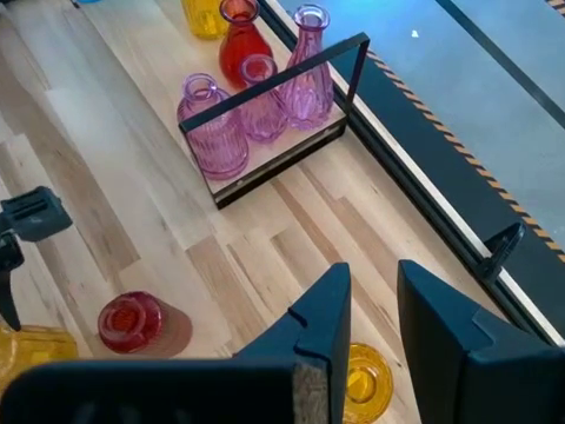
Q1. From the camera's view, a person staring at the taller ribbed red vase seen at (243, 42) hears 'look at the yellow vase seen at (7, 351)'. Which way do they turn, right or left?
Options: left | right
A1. left

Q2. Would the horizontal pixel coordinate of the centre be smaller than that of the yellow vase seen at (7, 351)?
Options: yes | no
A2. no

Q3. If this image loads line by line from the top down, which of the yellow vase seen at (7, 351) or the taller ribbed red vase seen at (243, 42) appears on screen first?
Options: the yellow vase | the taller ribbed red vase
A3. the taller ribbed red vase

